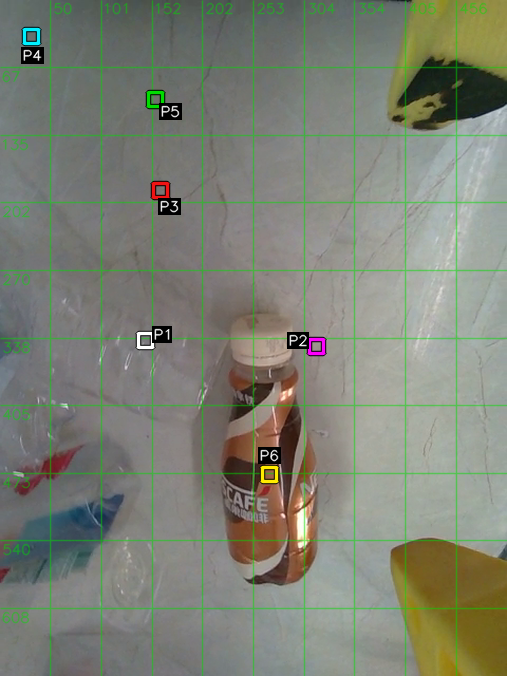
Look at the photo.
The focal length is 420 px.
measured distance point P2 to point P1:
3.9 inches
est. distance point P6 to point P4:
8.9 inches
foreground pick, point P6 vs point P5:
point P5
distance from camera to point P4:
6.7 inches
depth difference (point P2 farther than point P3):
1.6 inches
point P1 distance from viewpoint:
9.5 inches
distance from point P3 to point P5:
1.5 inches
